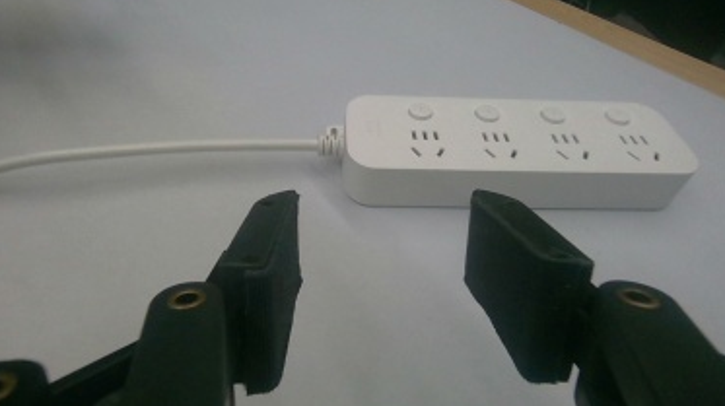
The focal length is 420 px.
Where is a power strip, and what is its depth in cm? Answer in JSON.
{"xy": [519, 154], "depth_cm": 23.6}
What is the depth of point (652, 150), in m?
0.242
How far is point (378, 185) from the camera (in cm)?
23.4
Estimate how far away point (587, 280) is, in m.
0.071
